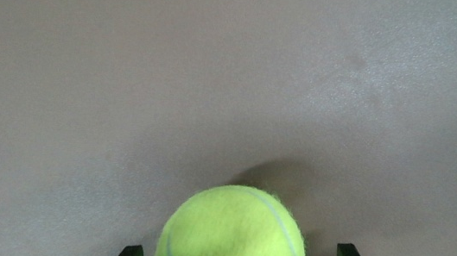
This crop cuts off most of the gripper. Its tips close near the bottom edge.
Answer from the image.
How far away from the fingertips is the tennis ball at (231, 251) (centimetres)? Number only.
3.7
